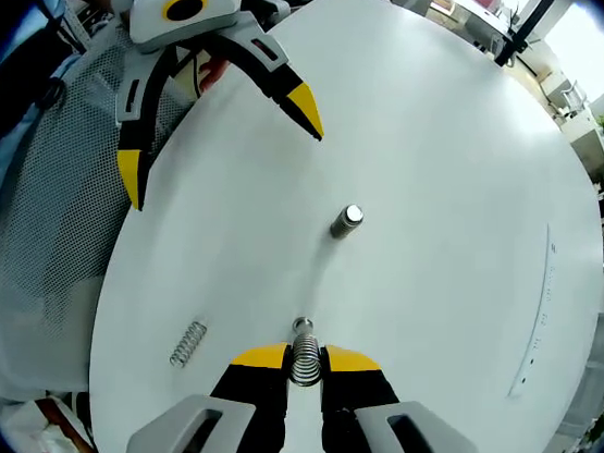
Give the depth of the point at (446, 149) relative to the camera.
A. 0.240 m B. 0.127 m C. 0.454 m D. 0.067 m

A

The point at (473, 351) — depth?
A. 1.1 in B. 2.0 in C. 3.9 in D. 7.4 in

D

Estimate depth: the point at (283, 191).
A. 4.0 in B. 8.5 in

B

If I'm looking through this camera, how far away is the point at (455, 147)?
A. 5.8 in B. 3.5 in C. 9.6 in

C

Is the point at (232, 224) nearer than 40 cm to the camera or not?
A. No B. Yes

B

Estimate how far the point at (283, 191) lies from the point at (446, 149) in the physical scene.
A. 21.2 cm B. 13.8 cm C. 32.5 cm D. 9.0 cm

A

